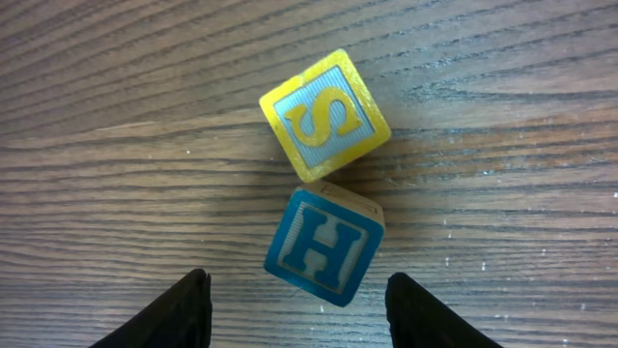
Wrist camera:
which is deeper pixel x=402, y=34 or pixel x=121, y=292 pixel x=121, y=292
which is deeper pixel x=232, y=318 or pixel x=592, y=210 pixel x=232, y=318
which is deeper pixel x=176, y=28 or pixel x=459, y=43 pixel x=176, y=28
